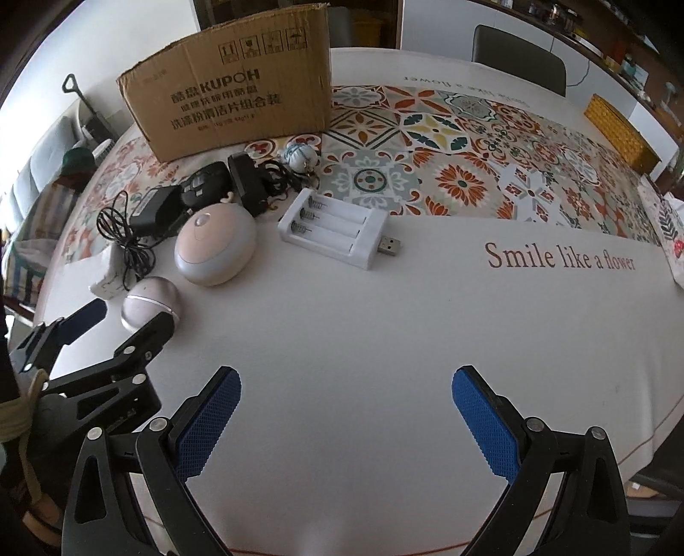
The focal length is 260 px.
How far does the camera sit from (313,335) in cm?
17.2

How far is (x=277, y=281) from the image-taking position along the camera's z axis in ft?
0.616

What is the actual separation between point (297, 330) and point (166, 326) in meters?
0.091

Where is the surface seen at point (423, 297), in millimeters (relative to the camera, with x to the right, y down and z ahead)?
(55, 2, 180)

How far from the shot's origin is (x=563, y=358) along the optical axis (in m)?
0.157

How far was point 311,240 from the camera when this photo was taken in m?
0.193

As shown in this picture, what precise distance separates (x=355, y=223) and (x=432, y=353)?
11.2cm

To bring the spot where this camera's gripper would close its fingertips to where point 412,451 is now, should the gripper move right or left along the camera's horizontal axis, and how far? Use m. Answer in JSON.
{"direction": "right", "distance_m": 0.041}

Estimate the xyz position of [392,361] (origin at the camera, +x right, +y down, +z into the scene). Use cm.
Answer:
(3.0, 4.3, 16.4)

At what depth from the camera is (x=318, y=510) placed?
12.6cm

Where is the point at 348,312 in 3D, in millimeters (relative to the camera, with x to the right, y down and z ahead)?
(2, 12, 177)

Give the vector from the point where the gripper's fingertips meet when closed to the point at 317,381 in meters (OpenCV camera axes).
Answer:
(-0.019, 0.018, 0.031)

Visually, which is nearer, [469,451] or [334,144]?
[469,451]

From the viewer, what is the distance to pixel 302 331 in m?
0.173

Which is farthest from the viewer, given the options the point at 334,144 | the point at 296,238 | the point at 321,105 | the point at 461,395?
the point at 334,144

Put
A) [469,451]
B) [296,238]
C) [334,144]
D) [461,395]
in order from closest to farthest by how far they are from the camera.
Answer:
[461,395]
[469,451]
[296,238]
[334,144]

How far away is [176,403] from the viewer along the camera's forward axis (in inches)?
5.98

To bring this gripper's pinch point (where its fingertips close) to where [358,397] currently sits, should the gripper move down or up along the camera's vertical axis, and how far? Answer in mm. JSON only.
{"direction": "down", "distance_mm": 28}

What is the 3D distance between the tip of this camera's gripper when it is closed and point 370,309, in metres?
0.057

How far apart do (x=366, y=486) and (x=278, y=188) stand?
0.242 metres

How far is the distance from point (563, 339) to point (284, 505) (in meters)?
0.245

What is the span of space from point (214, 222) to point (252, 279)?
52 mm

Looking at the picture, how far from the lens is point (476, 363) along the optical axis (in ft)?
0.527

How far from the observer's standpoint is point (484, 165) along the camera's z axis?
9.39 inches

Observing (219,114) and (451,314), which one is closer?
(451,314)

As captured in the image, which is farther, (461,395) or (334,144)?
(334,144)

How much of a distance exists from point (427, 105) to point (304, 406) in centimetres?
39.5
